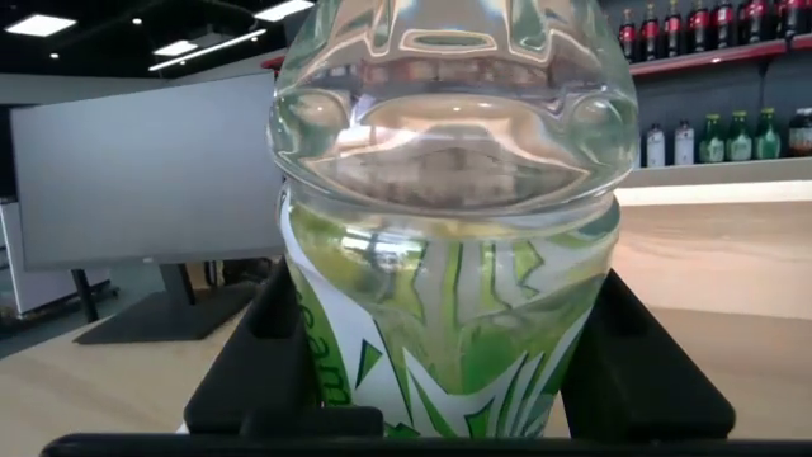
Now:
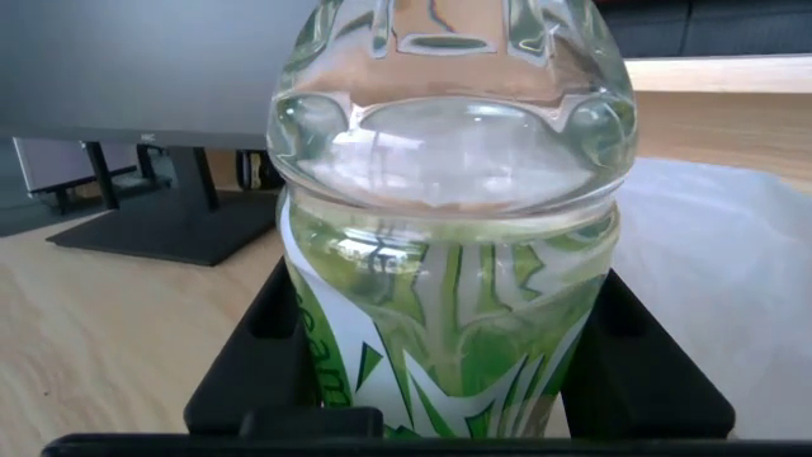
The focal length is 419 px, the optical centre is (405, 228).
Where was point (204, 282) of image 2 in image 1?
[196, 349]
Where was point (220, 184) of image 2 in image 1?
[195, 285]
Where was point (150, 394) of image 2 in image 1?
[178, 405]
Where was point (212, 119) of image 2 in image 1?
[192, 244]
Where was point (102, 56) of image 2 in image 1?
[111, 210]
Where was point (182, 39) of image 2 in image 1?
[168, 196]
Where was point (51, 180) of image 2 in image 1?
[38, 302]
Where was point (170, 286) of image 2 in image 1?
[173, 355]
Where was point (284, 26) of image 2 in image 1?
[236, 184]
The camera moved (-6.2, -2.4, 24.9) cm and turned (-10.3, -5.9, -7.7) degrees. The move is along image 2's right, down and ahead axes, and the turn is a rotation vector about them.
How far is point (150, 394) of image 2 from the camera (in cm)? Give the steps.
Same point in image 1: (178, 405)
Lens distortion: small
Without the rotation = (178, 405) rotated by (10.3, 5.9, 7.7) degrees = (226, 290)
Disparity in y = 290 - 394 = -104 px
Pixels from centre = 290 - 228 = 62 px
Depth = (focal length · move down - pixels from centre · move ahead) / disparity = (419 · (-2.4) - 62 · 24.9) / (-104) = (-1005.6 - 1543.8) / (-104) = -2549.4 / (-104) = 24.5 cm
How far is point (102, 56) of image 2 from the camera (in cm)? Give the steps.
Same point in image 1: (111, 210)
Lens distortion: small
Without the rotation = (111, 210) rotated by (10.3, 5.9, 7.7) degrees = (173, 101)
Disparity in x = 173 - 102 = 71 px
Pixels from centre = 173 - 405 = -232 px
Depth = (focal length · move right - pixels from centre · move ahead) / disparity = (419 · (-6.2) - (-232) · 24.9) / 71 = (-2597.8 - (-5776.8)) / 71 = 3179 / 71 = 44.8 cm
